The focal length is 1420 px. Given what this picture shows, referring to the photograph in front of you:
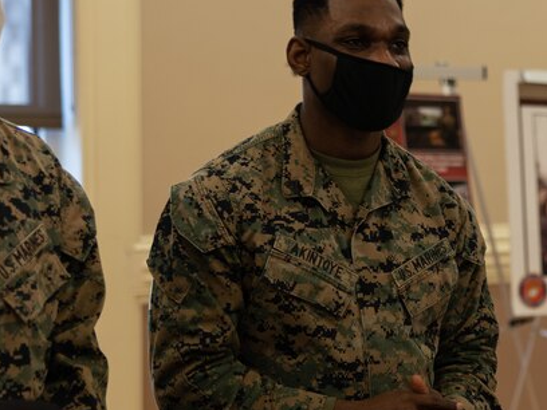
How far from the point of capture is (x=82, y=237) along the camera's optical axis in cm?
195

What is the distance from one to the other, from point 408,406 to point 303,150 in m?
0.43

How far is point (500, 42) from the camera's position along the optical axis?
568cm

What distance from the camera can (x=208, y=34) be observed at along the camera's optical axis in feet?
16.5

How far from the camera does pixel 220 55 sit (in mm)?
5070

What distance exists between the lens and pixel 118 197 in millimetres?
4862

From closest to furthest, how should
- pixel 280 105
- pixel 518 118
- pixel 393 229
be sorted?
pixel 393 229, pixel 518 118, pixel 280 105

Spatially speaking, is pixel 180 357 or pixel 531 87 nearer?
pixel 180 357

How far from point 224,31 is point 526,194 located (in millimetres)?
1291

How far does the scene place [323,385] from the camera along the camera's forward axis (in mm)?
2100

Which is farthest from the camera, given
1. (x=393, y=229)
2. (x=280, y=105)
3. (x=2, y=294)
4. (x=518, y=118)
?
(x=280, y=105)

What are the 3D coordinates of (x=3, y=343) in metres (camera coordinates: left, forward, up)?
(0.34, 1.82, -0.17)

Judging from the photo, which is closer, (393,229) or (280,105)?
(393,229)

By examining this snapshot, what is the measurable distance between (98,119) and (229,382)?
287 centimetres

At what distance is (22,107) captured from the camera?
480cm

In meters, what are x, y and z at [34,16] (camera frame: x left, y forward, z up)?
(0.78, 4.83, 0.62)

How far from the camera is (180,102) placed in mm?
4993

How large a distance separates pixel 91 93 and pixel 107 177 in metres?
0.28

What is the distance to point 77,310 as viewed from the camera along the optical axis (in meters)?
1.94

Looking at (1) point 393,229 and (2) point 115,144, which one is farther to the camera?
(2) point 115,144

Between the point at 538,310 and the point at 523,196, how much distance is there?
363 mm

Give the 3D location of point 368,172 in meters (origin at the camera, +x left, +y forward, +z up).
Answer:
(-0.15, 2.23, 0.05)

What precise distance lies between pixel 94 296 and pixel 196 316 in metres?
0.16
